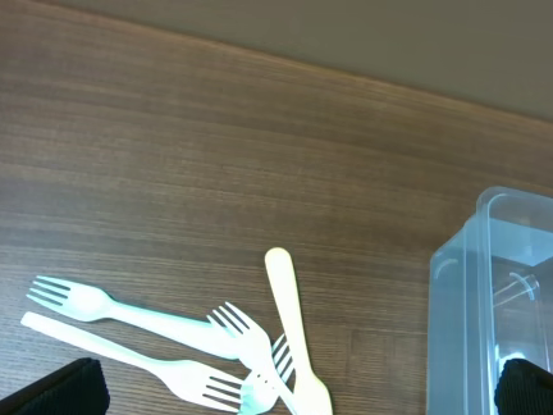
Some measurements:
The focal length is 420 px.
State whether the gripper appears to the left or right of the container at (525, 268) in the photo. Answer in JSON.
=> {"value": "left"}
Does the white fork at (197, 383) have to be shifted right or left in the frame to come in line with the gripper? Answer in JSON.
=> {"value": "right"}
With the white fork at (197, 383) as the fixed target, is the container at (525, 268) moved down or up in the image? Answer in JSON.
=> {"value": "down"}
